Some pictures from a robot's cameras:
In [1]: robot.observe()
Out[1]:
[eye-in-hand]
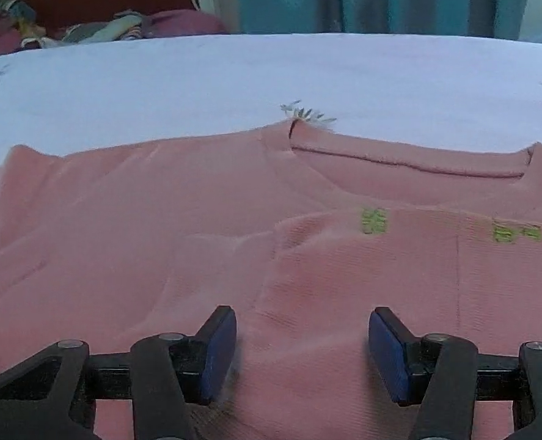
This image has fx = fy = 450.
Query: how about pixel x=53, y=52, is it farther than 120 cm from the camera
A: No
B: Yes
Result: A
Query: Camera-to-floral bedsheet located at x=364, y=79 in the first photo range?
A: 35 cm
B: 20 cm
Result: A
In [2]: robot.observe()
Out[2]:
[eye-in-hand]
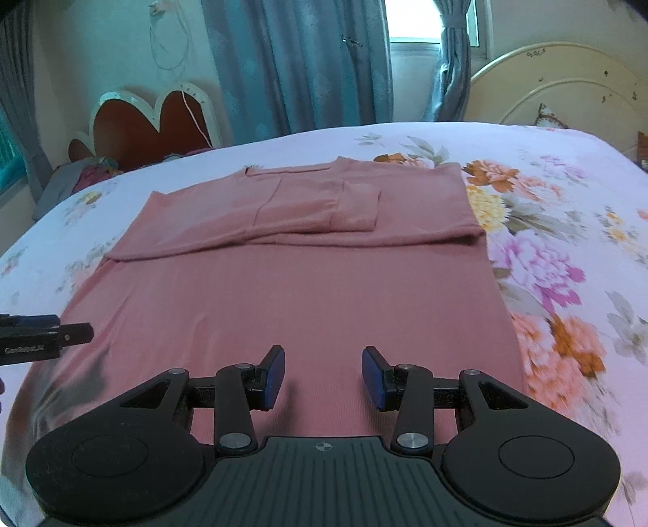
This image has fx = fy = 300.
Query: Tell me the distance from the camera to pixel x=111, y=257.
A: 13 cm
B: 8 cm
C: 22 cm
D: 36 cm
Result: D
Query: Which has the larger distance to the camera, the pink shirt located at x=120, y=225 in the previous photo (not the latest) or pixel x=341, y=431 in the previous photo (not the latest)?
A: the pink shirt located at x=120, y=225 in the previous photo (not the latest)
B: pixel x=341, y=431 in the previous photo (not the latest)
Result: A
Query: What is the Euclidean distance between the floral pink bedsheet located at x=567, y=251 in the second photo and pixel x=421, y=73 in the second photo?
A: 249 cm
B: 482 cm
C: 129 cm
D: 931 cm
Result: C
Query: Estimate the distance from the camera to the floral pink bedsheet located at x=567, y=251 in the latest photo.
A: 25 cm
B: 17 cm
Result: A
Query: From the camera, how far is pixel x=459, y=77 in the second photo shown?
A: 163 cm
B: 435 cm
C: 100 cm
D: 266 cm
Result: C
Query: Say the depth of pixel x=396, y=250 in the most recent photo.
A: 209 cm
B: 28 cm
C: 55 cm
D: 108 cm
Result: B
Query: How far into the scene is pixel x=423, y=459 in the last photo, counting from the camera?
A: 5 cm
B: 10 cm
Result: A
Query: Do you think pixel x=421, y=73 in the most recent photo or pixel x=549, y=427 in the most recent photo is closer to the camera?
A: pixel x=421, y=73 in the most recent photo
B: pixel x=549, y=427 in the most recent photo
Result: B
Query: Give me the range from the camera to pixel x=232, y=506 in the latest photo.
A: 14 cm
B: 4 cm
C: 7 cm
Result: B
